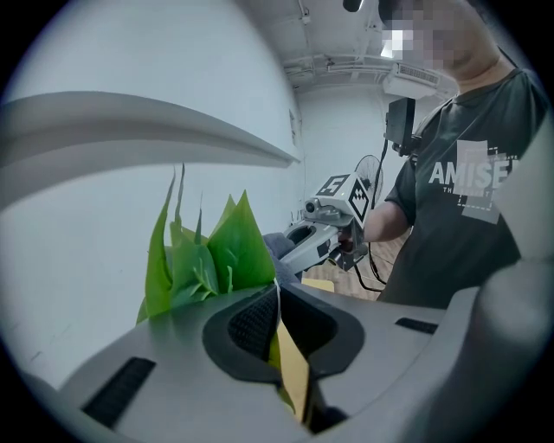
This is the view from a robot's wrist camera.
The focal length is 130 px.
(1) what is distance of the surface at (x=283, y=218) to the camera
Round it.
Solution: 181 centimeters.
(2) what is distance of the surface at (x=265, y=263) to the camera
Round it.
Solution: 10 centimeters.
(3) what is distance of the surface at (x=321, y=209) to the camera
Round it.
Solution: 21 centimeters.
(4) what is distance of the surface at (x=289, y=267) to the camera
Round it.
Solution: 16 centimeters.
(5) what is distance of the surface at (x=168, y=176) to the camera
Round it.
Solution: 41 centimeters.
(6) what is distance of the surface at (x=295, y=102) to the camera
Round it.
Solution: 214 centimeters.
